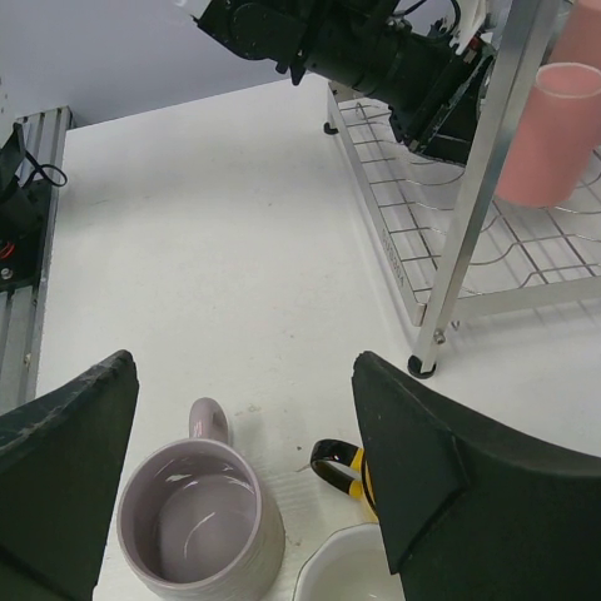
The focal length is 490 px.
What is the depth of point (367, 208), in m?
0.552
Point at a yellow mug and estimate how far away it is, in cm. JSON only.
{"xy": [329, 453], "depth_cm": 31.2}
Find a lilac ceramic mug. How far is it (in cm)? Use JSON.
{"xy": [199, 520], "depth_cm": 36.7}
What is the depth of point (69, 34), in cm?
73.6
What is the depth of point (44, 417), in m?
0.092
